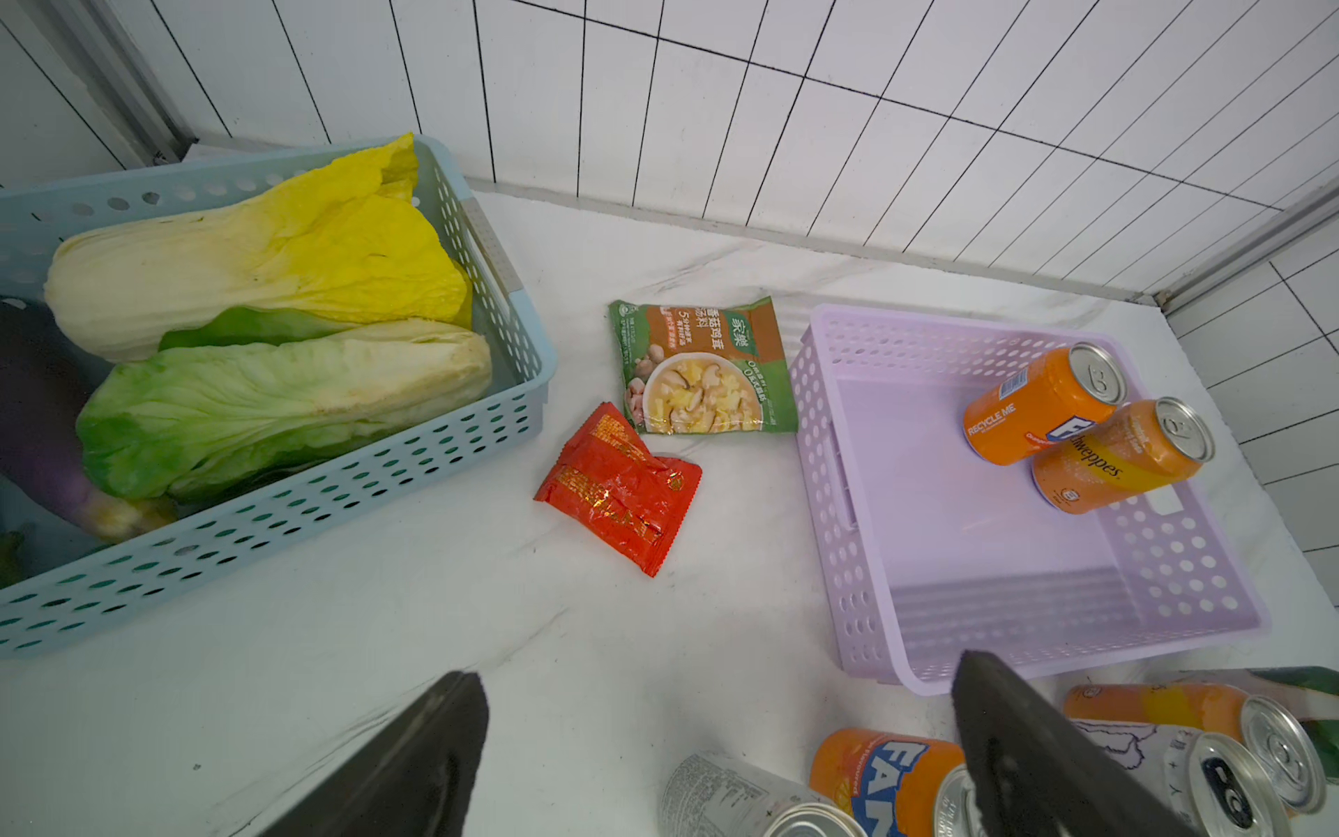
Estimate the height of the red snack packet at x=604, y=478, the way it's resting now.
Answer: Approximately 29 mm.
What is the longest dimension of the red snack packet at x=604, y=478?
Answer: Approximately 98 mm.
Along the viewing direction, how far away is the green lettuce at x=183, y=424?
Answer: Approximately 215 mm.
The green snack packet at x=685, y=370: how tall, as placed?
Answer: Approximately 18 mm.
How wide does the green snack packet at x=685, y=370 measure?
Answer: Approximately 141 mm.
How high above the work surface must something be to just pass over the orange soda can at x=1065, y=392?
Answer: Approximately 118 mm.
